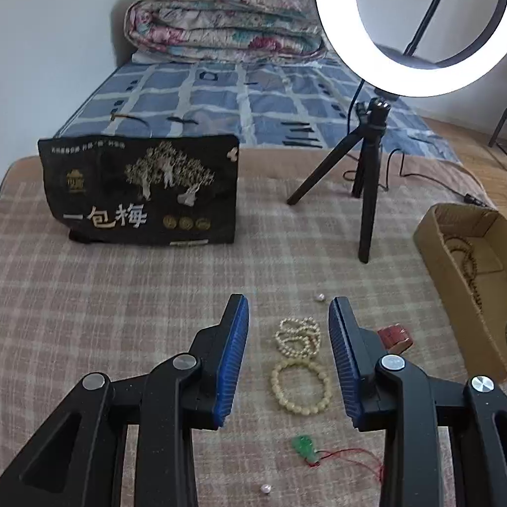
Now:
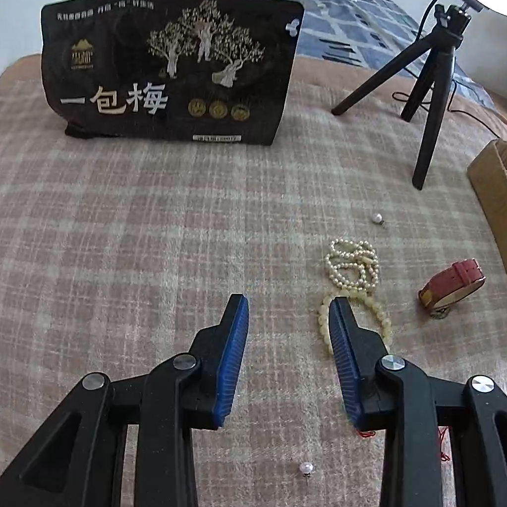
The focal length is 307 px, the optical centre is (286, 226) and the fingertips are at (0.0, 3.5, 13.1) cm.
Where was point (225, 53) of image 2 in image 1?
[184, 180]
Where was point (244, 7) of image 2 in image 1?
[193, 144]
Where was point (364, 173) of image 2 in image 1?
[311, 259]
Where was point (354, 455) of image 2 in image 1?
[305, 480]
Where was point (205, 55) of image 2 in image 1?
[169, 182]
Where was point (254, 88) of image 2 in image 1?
[210, 206]
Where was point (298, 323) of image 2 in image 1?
[255, 385]
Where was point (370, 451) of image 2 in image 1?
[318, 478]
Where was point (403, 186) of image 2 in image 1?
[348, 263]
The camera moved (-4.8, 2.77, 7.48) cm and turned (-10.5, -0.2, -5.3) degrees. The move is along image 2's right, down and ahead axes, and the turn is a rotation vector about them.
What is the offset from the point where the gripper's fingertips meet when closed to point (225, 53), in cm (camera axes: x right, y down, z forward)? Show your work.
Same point in image 1: (184, 180)
Lens distortion: too large to triangulate
Estimated depth ≈ 21.8 cm
Right of the camera ≈ -5.0 cm
Down from the camera ≈ -14.1 cm
Offset = (right, down, depth) − fingertips = (-5.0, -14.1, 21.8) − (0.0, 3.5, 13.1) = (-5.0, -17.6, 8.7) cm
Between the fingers? no
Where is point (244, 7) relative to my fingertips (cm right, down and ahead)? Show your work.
Same point in image 1: (193, 144)
Lens distortion: too large to triangulate
Estimated depth ≈ 18.6 cm
Right of the camera ≈ -3.1 cm
Down from the camera ≈ -16.4 cm
Offset = (right, down, depth) − fingertips = (-3.1, -16.4, 18.6) − (0.0, 3.5, 13.1) = (-3.1, -19.9, 5.5) cm
Between the fingers? no
